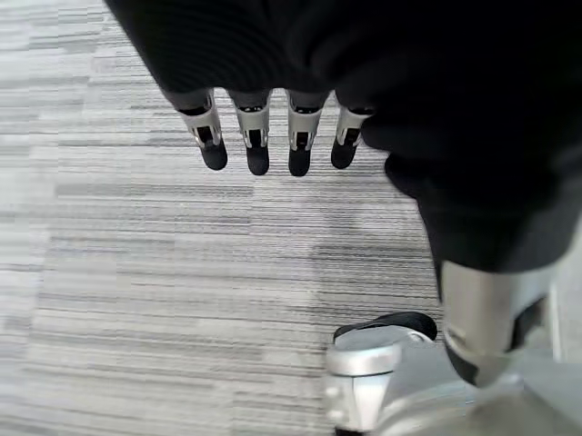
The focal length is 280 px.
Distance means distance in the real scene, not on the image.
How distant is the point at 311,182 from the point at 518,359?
565mm

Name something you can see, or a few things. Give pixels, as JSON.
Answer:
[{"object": "floor", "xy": [137, 273]}]

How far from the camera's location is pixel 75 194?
67.7 cm

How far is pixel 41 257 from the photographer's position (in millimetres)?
650

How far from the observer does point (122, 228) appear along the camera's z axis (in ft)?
2.125

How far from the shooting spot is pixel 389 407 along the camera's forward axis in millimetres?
220

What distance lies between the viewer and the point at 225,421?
53.9 cm

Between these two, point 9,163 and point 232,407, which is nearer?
point 232,407

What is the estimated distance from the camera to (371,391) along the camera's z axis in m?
0.248

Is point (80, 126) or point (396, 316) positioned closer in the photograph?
point (396, 316)

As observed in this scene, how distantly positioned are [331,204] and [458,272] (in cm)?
54.8

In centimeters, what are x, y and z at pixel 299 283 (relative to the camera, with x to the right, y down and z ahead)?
(0.5, 10.2, 58.1)

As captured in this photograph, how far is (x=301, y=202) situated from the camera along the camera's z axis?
620mm

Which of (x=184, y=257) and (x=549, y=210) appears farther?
(x=184, y=257)

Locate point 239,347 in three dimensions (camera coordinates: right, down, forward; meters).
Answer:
(-0.114, 0.225, 0.566)

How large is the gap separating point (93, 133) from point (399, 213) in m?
0.759

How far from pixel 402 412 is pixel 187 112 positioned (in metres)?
0.240

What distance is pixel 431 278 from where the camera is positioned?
56.0cm
